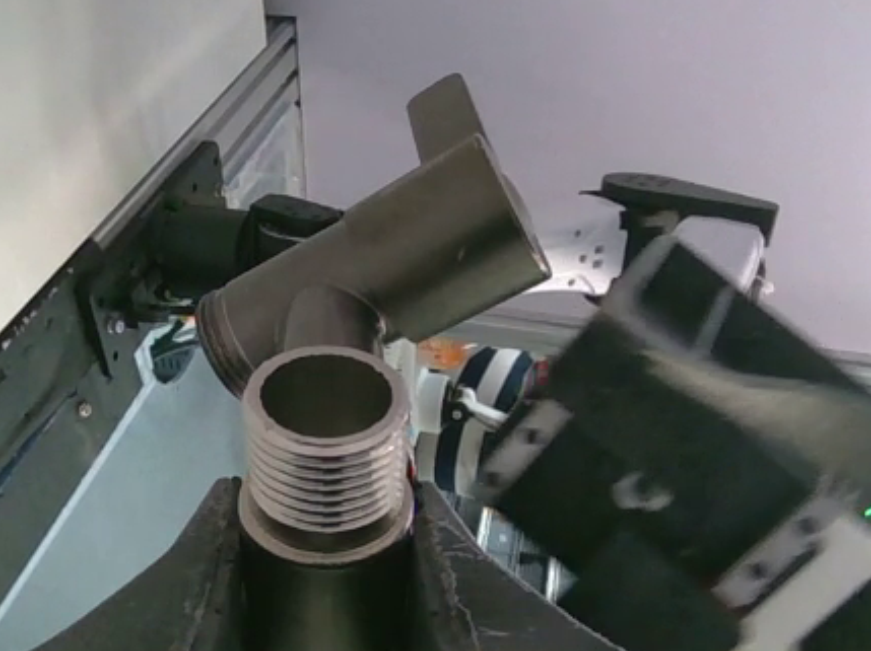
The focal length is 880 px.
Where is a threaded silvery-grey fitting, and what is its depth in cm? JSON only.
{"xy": [327, 505], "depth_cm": 11.2}
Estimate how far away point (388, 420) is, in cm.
11.2
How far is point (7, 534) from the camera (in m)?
0.462
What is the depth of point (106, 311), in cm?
52.0
